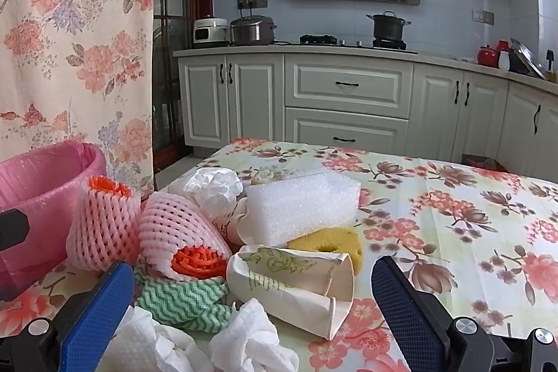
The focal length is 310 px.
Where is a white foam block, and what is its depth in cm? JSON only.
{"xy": [290, 208], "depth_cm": 25.8}
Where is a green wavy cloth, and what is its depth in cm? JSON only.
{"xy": [189, 304], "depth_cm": 20.9}
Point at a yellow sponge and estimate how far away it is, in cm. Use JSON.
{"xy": [328, 240], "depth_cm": 26.6}
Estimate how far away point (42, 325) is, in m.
0.064
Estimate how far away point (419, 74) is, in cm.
140.7
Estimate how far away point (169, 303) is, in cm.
20.9
